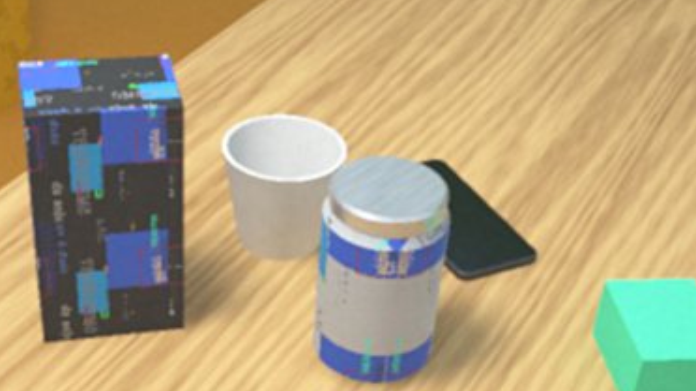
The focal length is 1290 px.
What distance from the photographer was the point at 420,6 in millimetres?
1288

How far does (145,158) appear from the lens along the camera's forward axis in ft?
2.527

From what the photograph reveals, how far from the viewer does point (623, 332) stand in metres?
0.820

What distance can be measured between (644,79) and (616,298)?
409mm

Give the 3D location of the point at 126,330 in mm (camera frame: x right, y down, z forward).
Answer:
(-144, 88, 839)

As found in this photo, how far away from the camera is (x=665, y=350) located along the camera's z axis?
2.615ft

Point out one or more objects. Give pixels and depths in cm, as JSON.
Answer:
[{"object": "box", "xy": [105, 195], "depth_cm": 77.8}, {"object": "cup", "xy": [281, 204], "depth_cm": 88.4}]

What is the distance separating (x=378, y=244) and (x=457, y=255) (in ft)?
0.605

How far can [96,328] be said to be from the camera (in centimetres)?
83.2

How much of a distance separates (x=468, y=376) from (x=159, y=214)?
0.224m

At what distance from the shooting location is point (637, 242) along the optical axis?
0.976 metres

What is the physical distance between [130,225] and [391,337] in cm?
17.5

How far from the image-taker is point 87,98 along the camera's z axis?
2.480 ft

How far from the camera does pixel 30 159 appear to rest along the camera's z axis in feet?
2.465

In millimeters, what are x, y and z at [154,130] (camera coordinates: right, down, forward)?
(-113, -38, 761)
